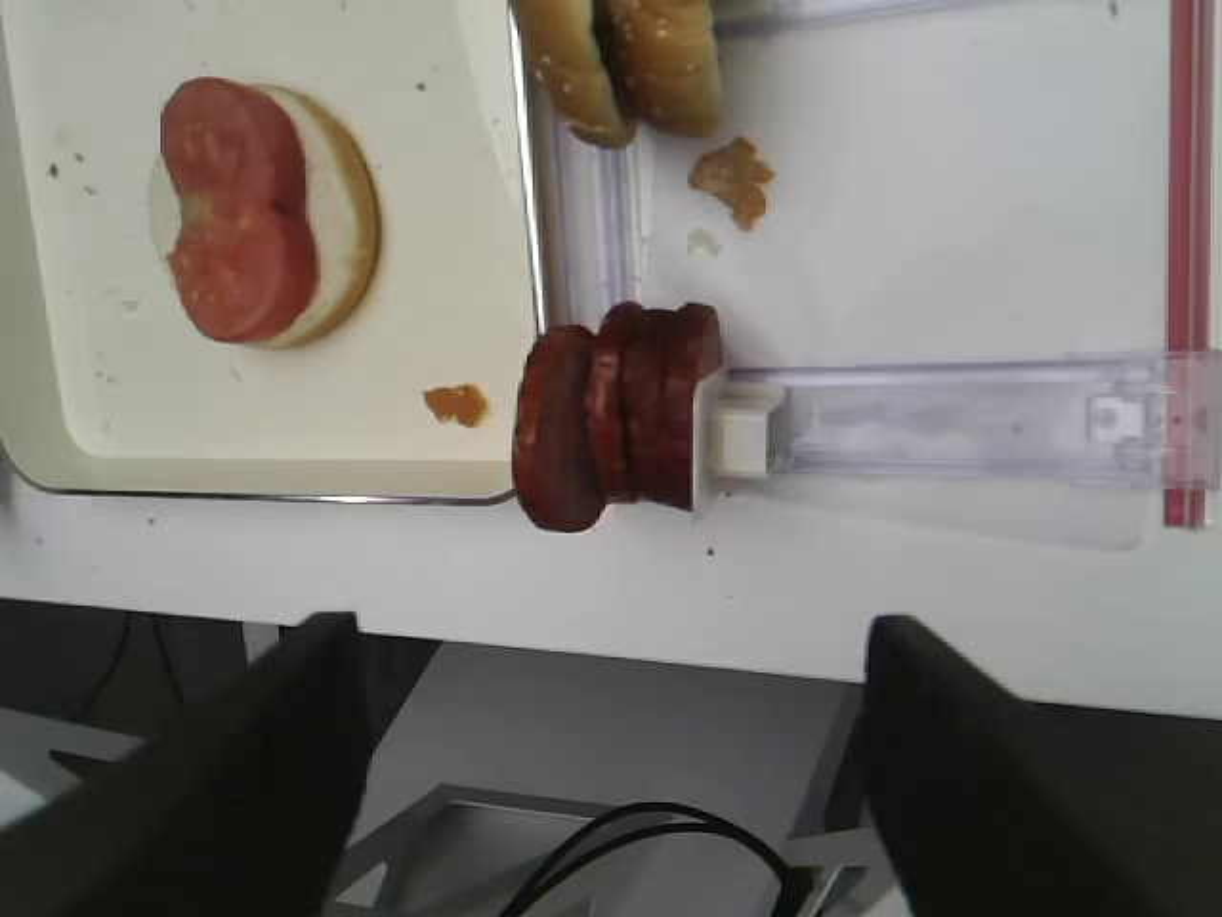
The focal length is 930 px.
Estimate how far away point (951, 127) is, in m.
0.269
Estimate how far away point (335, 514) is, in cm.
36.9
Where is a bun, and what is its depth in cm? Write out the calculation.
Pixel: (659, 39)
Endpoints: (617, 68), (718, 68)
Size in pixels = 718 - 617 = 101 px
True size ~ 2.5 cm
Distance from the camera = focal length * true size / size in pixels = 930 * 2.5 / 101 = 23.0 cm
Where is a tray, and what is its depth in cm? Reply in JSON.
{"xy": [121, 402], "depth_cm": 39.5}
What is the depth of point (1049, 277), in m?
0.266
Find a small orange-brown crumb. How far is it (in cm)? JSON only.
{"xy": [461, 402], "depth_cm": 33.8}
